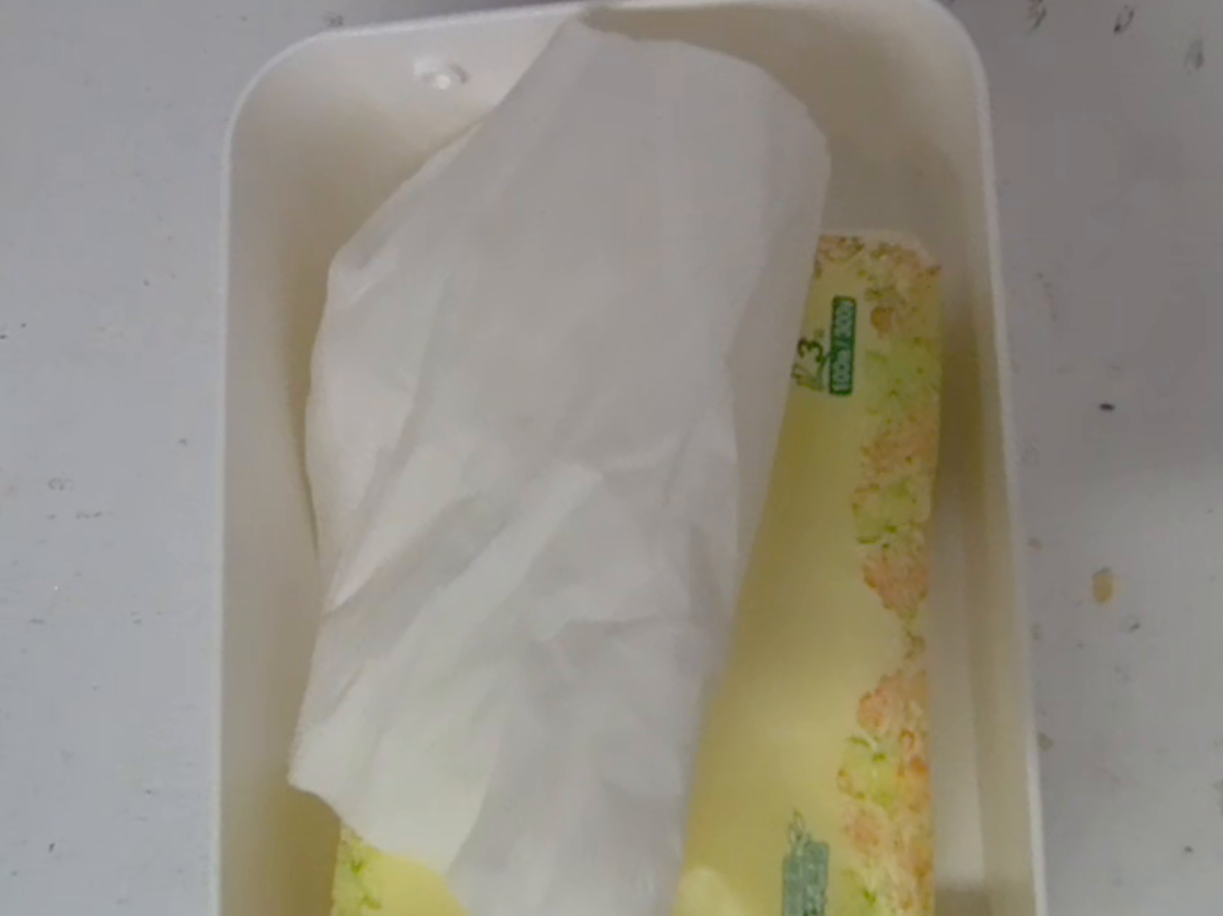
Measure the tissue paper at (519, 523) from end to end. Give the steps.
Real size ~ 12.2 cm
Edges: (446, 878), (621, 37)
Size in pixels = sqrt((621 - 446)**2 + (878 - 37)**2) = 859 px
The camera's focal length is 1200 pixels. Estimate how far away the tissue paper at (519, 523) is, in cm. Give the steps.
Depth = focal length * real size / size in pixels = 1200 * 12.2 / 859 = 17.0 cm
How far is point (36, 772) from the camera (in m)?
0.250
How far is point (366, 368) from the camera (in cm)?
20.1
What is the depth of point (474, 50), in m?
0.205
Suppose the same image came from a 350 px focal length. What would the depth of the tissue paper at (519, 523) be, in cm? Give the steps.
Depth = focal length * real size / size in pixels = 350 * 12.2 / 859 = 5.0 cm
